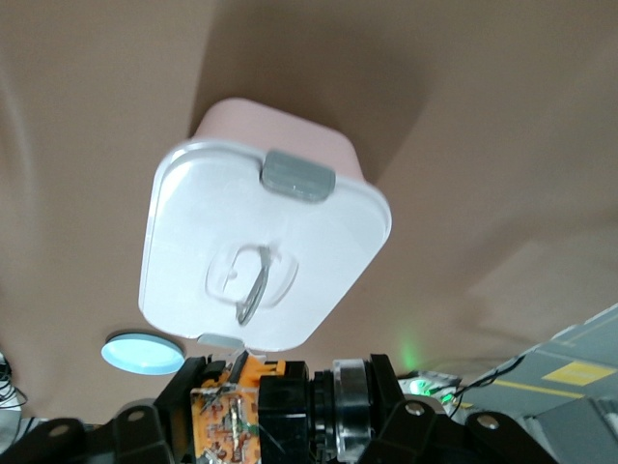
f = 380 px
Question: Is point 595,211 further away from the camera than point 581,289?
Answer: no

Question: Between point 458,447 and point 229,208, how much farther out is the latter in centimetres? Just the number.
Answer: 25.2

Question: Depth estimate for point 298,320, please. (in centimetres) Just the number.
Answer: 50.7

